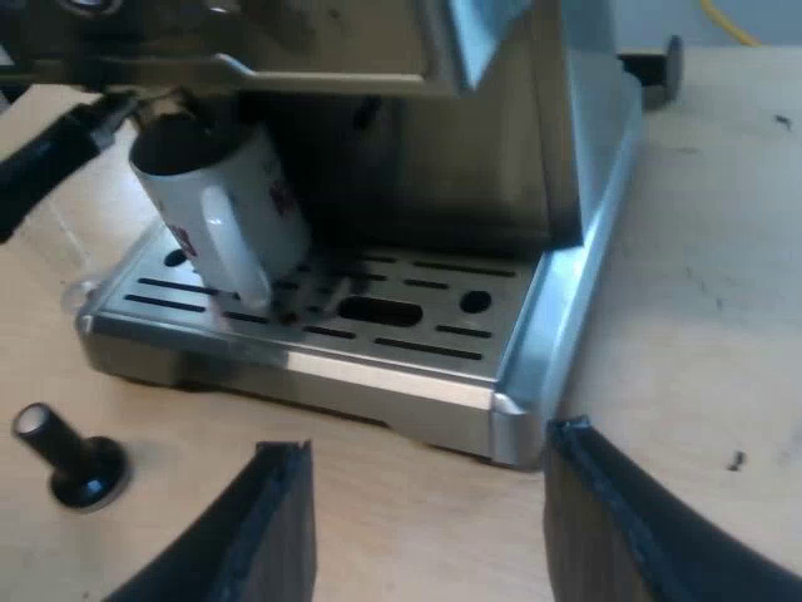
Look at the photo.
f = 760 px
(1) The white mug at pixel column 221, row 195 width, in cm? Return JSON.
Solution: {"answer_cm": 7.4}
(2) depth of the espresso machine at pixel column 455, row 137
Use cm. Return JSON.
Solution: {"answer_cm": 43.3}
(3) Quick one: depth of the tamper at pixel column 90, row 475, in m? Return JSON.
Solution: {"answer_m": 0.472}
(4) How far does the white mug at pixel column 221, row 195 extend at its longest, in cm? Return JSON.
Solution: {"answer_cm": 11.5}
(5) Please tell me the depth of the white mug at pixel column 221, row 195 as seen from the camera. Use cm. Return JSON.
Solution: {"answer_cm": 42.8}
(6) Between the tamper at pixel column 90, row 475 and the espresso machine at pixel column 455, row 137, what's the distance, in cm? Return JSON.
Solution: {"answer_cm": 30.0}
